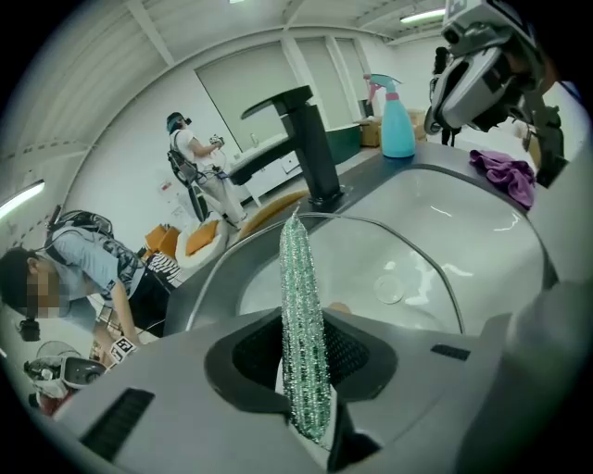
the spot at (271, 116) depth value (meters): 1.975
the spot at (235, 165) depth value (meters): 1.727
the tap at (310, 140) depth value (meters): 0.168
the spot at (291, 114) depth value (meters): 0.143
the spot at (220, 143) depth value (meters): 1.323
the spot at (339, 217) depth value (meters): 0.211
